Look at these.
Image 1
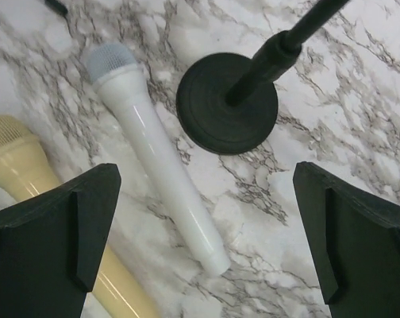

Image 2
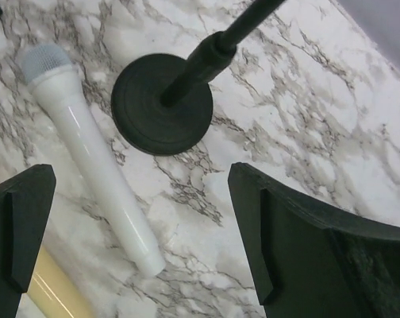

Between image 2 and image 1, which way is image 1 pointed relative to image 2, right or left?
left

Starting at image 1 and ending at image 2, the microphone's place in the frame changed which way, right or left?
left

